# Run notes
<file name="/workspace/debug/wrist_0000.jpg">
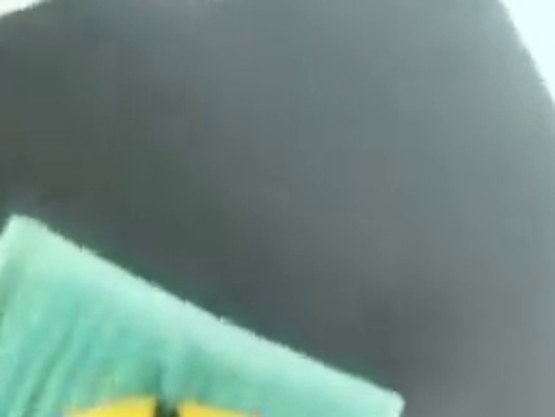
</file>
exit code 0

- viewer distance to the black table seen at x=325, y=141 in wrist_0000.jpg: 21.6cm
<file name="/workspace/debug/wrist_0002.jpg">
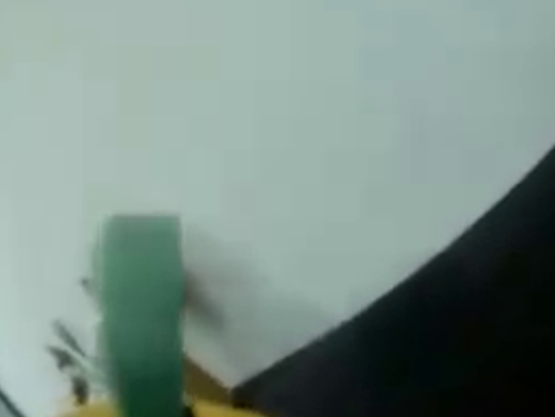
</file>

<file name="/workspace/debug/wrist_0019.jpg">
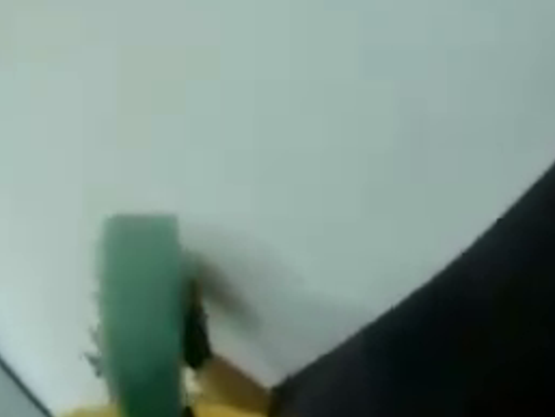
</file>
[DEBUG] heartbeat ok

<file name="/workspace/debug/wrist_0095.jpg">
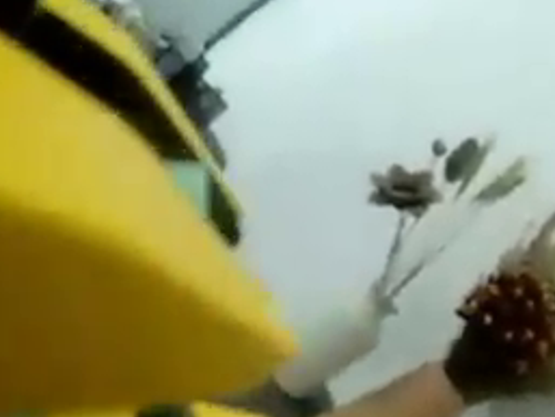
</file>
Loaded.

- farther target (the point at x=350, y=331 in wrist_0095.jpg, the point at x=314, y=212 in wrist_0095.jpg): The point at x=314, y=212 in wrist_0095.jpg
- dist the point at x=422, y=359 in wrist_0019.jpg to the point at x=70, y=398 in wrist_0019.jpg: 195.5cm
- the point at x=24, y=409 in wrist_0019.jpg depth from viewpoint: 221.4cm
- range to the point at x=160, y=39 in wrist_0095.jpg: 141.1cm
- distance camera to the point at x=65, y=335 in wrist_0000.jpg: 10.2cm
